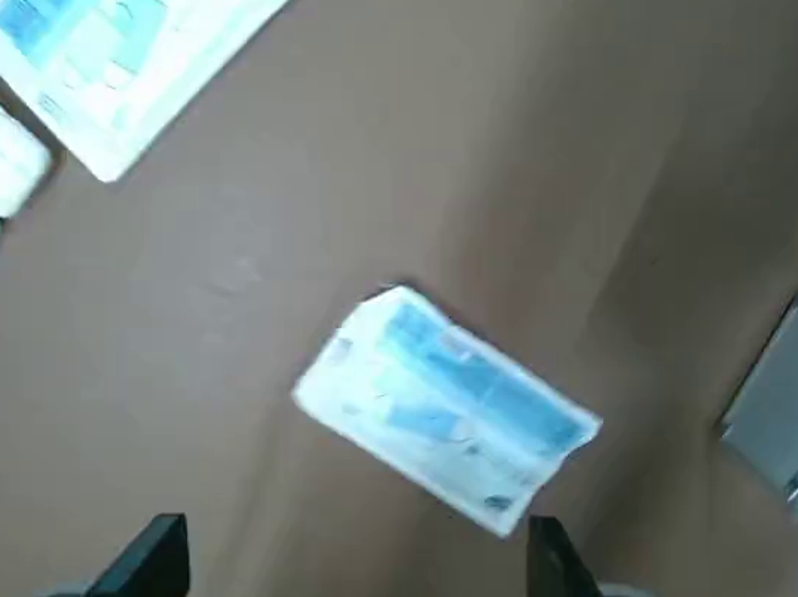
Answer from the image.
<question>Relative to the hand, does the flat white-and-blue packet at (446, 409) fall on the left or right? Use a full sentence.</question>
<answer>Measured against the claw, the flat white-and-blue packet at (446, 409) lies right.</answer>
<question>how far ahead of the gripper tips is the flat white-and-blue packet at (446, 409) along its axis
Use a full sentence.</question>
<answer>The axial distance from the jaws to the flat white-and-blue packet at (446, 409) is 34.9 centimeters.</answer>
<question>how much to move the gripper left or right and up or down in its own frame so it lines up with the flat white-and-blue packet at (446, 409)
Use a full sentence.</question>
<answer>The in-plane displacement from the gripper axis to the flat white-and-blue packet at (446, 409) amounts to 5.0 centimeters to the right and 5.8 centimeters down.</answer>
